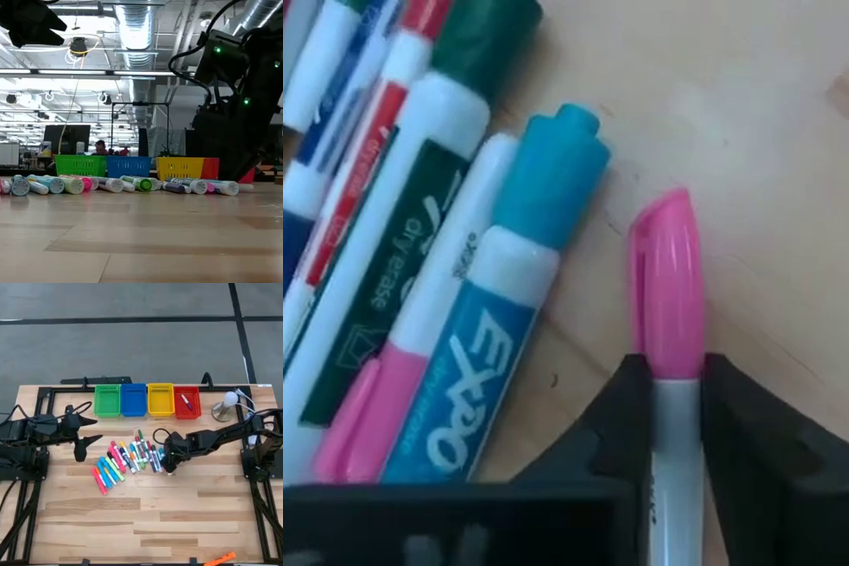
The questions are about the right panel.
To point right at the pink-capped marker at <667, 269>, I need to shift 0.2 centimetres left and 2.3 centimetres up.
